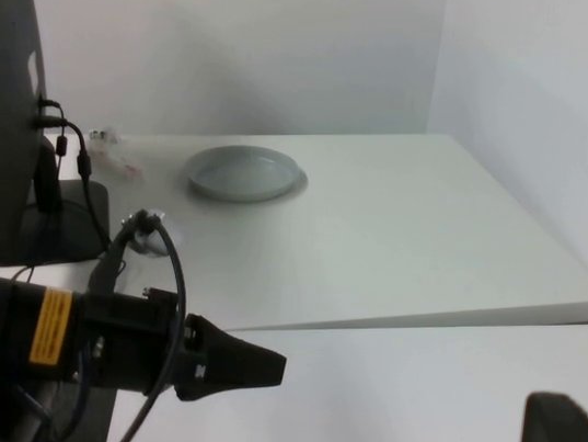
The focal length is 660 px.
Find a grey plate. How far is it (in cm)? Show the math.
Location: (239, 173)
Edges: (186, 173), (300, 173)
Span in the image = 300 - 186 = 114 px
Real span ≈ 20.8 cm
Depth = focal length · real span / span in the image = 660 · 20.8 / 114 = 120.4 cm
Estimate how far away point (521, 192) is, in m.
1.196
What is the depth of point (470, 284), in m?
0.940
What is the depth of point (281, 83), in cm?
170.5
